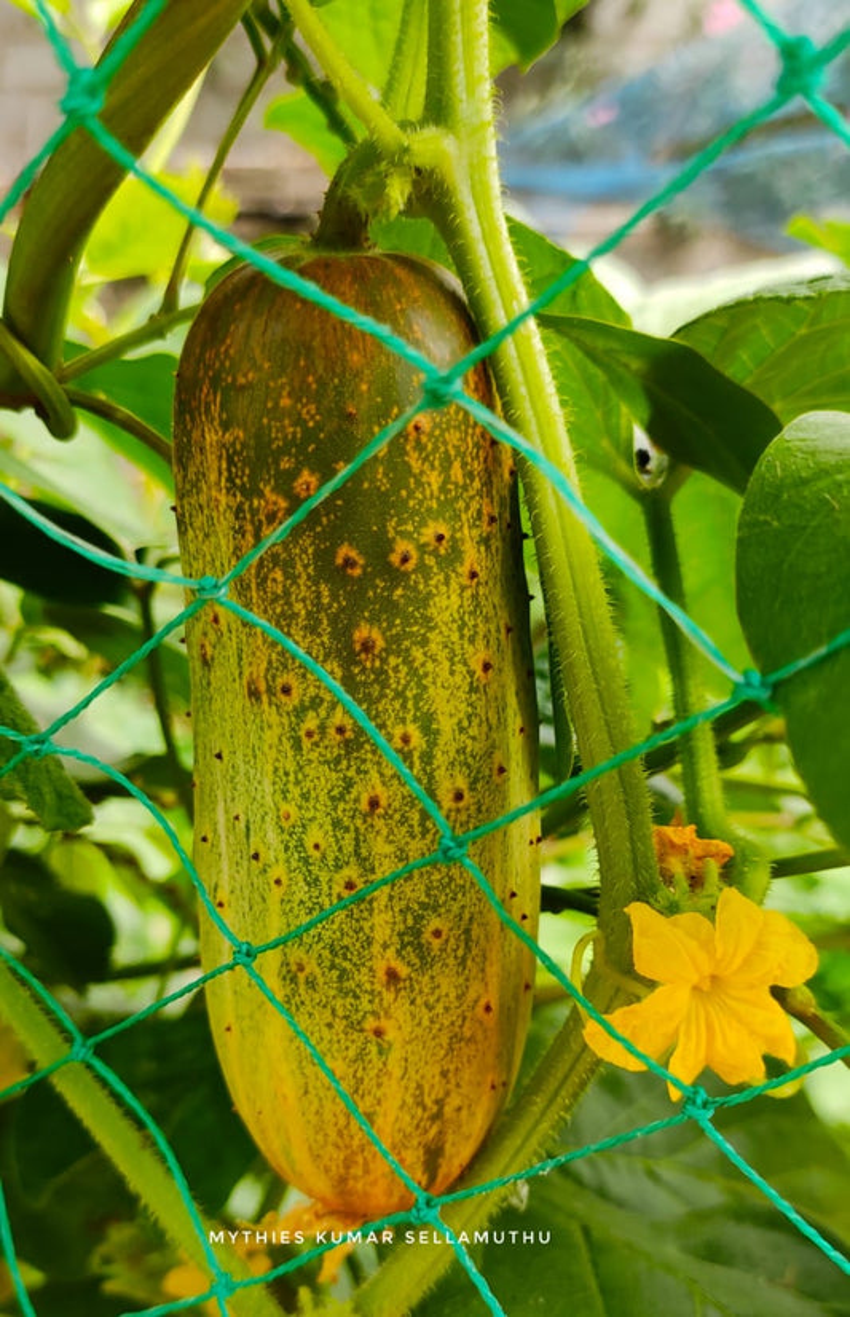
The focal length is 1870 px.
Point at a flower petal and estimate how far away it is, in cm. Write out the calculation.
Position in the image: (731, 1041)
Opposite edges: (708, 992), (748, 1083)
Size in the image = √((748 - 708)² + (1083 - 992)²) = 99 px
Physical size ≈ 1.7 cm
Depth = focal length · physical size / size in the image = 1870 · 1.7 / 99 = 32.1 cm
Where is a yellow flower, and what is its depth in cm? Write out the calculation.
Position in the image: (710, 992)
Opposite edges: (614, 1062), (798, 928)
Size in the image = √((798 - 614)² + (1062 - 928)²) = 228 px
Physical size ≈ 3.8 cm
Depth = focal length · physical size / size in the image = 1870 · 3.8 / 228 = 31.2 cm
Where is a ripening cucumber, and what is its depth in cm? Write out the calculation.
Position in the image: (318, 770)
Opposite edges: (326, 260), (389, 1209)
Size in the image = √((389 - 326)² + (1209 - 260)²) = 951 px
Physical size ≈ 17.8 cm
Depth = focal length · physical size / size in the image = 1870 · 17.8 / 951 = 35.0 cm
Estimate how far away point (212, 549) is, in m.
0.353
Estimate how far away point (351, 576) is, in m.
0.341
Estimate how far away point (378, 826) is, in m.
0.346
